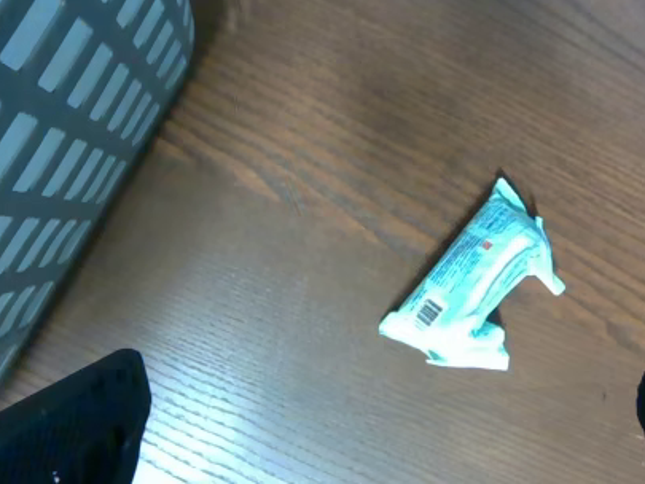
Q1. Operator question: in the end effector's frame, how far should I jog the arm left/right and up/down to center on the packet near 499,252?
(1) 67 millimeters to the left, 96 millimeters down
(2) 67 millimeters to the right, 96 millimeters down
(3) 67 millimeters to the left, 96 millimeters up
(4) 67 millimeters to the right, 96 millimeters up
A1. 2

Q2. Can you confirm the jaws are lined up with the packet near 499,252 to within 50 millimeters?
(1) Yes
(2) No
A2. 2

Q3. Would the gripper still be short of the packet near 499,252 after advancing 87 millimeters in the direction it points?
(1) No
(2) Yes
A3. 2

